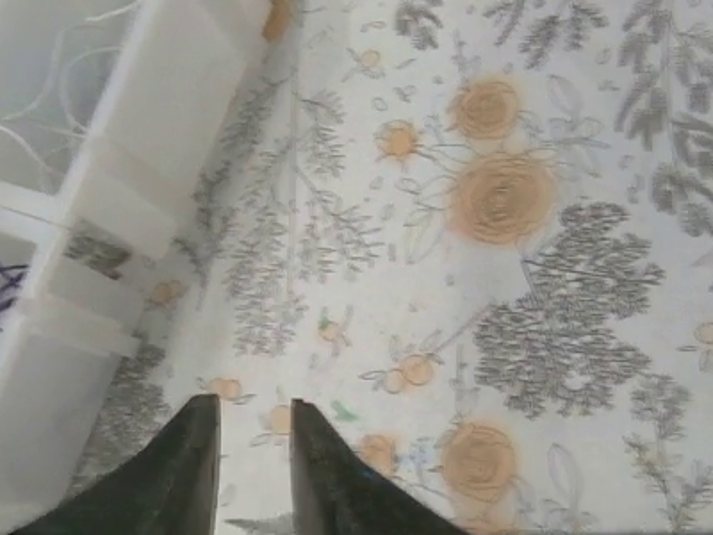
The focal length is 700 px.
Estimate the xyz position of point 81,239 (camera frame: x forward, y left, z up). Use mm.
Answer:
(287, 117, 12)

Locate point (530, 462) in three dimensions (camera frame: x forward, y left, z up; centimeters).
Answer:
(25.8, -6.2, -7.1)

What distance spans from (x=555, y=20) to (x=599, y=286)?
0.119 m

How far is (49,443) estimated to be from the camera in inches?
11.57

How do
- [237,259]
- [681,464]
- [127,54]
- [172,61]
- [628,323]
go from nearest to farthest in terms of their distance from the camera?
[681,464] → [628,323] → [127,54] → [172,61] → [237,259]

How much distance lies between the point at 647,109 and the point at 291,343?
168 mm

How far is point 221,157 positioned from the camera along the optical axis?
354 mm

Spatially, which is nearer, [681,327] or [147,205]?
[681,327]

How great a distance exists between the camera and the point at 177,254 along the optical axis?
34.4cm

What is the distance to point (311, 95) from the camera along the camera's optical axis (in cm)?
34.7

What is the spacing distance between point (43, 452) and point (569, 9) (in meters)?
0.297

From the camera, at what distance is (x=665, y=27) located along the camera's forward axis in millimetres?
298

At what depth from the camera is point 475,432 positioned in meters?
0.268

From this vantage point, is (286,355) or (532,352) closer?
(532,352)

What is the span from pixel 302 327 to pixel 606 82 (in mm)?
157

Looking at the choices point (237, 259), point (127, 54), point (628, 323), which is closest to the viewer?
point (628, 323)

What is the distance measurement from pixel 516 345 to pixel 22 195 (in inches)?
8.24

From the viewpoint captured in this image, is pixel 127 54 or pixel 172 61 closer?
pixel 127 54

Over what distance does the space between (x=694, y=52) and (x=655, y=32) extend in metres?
0.017

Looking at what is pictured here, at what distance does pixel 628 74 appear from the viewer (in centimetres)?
29.7

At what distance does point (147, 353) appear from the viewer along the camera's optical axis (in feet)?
1.082

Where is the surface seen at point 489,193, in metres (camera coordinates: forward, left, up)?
(0.299, -0.053, 0.030)

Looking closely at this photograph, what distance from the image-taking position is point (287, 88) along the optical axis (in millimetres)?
354
